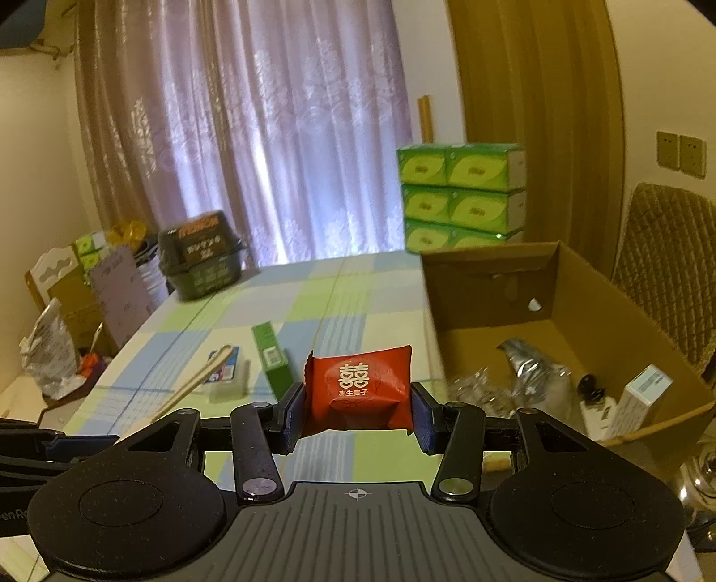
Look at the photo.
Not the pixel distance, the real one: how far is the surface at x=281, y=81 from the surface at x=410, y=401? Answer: Looks like 1.65 m.
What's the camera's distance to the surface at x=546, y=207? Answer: Close to 0.74 m.
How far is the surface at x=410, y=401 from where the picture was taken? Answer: It's 0.13 m away.
